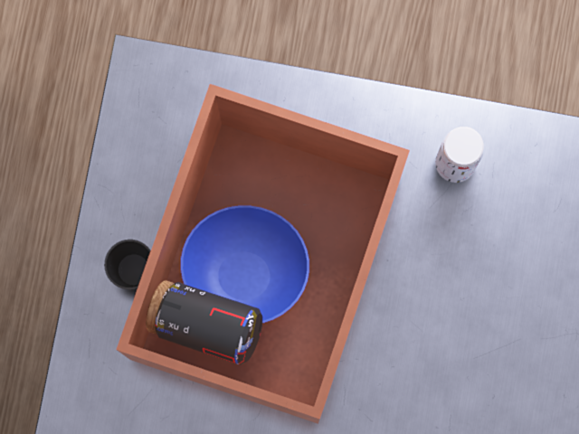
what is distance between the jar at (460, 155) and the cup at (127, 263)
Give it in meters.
Straight line: 0.53 metres.
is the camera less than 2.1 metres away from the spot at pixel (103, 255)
Nope.
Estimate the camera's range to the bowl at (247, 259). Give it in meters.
2.78 metres or so.
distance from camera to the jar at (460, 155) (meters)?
It's 2.72 metres away.
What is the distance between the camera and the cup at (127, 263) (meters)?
Roughly 2.84 metres.
